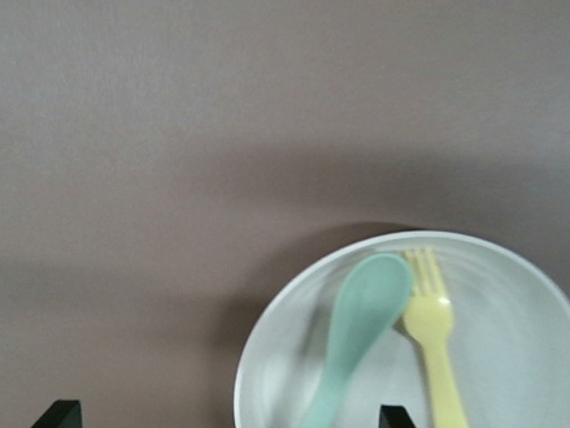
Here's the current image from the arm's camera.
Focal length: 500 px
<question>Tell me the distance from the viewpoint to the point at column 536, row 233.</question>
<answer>298 millimeters</answer>
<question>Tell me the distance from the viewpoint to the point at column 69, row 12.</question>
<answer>263 millimeters</answer>
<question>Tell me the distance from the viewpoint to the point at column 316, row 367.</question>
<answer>303 millimeters</answer>
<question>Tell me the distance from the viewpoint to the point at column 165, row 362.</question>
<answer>297 millimeters</answer>
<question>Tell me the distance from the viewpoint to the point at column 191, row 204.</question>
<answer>283 millimeters</answer>
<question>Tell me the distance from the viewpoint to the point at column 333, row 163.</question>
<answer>284 millimeters</answer>
